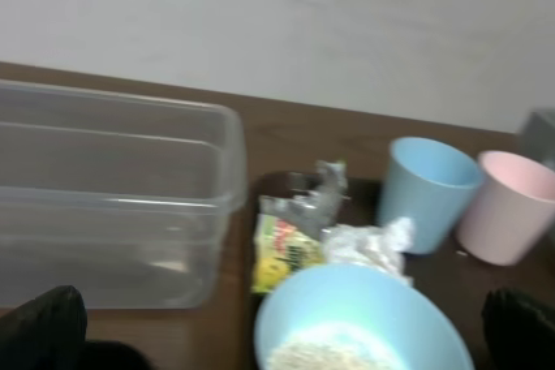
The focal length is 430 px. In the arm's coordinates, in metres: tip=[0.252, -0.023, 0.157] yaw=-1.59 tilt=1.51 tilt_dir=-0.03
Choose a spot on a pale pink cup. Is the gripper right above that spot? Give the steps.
Pale pink cup: pixel (524, 197)
Where the gripper would land: below the image
Gap right in the image: about 0.205 m
Gap up in the image: about 0.207 m
Image right, in the arm's axes = (cos(yaw), sin(yaw)) = (cos(-1.59), sin(-1.59)) = (-0.019, -1.000)
Image up, in the arm's axes = (-sin(yaw), cos(yaw)) = (1.000, -0.019)
Move = gap right * image right + gap up * image up = 0.205 * (-0.019, -1.000) + 0.207 * (1.000, -0.019) = (0.203, -0.209) m
Goal = tip + move = (0.252, -0.023) + (0.203, -0.209) = (0.455, -0.232) m
Distance to move = sqrt(0.203^2 + (-0.209)^2) = 0.291 m
Lined up (within 0.02 m)? 0.291 >= 0.02, so no
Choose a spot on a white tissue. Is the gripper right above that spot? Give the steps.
White tissue: pixel (370, 245)
Where the gripper would land: below the image
Gap right in the image: about 0.093 m
Gap up in the image: about 0.191 m
Image right, in the arm's axes = (cos(yaw), sin(yaw)) = (cos(-1.59), sin(-1.59)) = (-0.019, -1.000)
Image up, in the arm's axes = (-sin(yaw), cos(yaw)) = (1.000, -0.019)
Move = gap right * image right + gap up * image up = 0.093 * (-0.019, -1.000) + 0.191 * (1.000, -0.019) = (0.189, -0.097) m
Goal = tip + move = (0.252, -0.023) + (0.189, -0.097) = (0.441, -0.120) m
Distance to move = sqrt(0.189^2 + (-0.097)^2) = 0.212 m
Lined up (within 0.02 m)? 0.212 >= 0.02, so no
